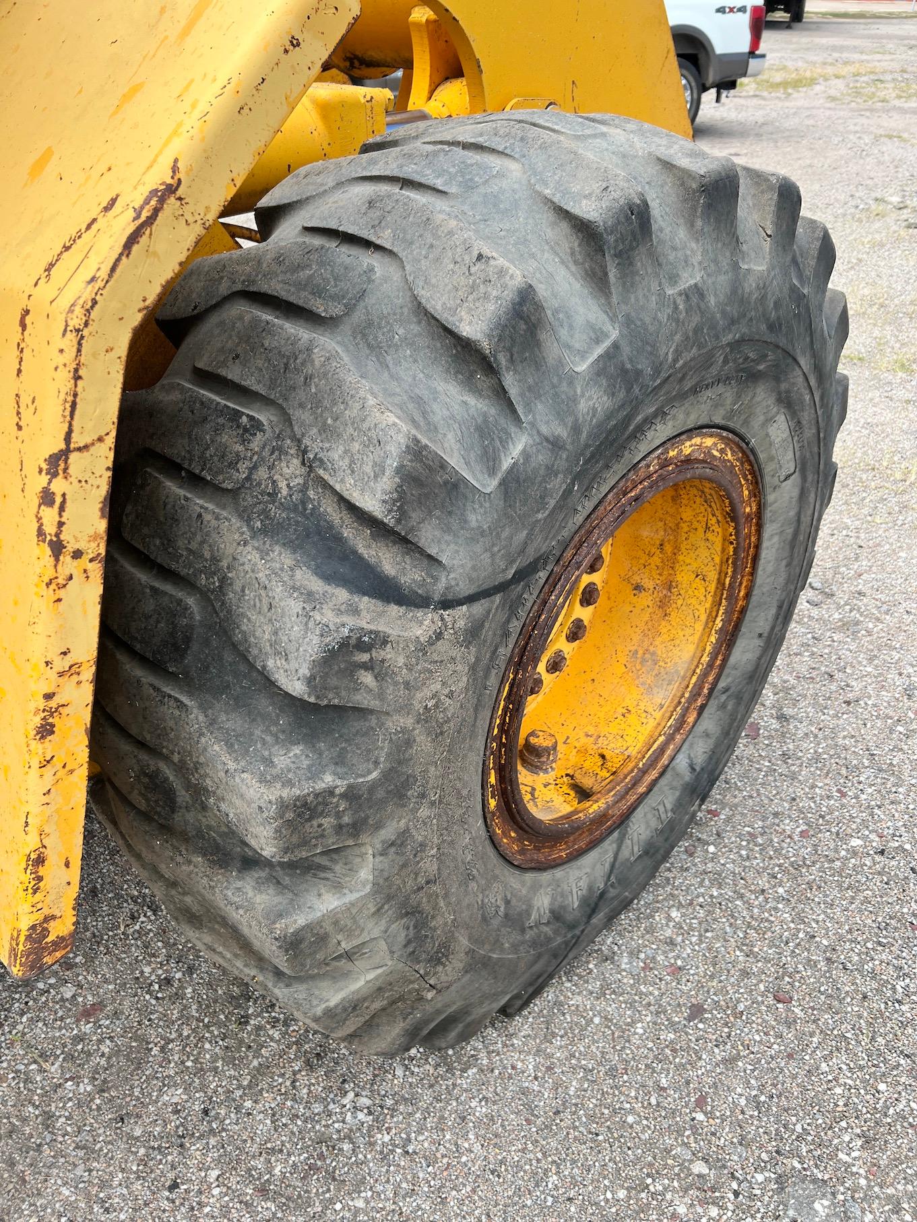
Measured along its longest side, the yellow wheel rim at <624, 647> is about 0.72 m.
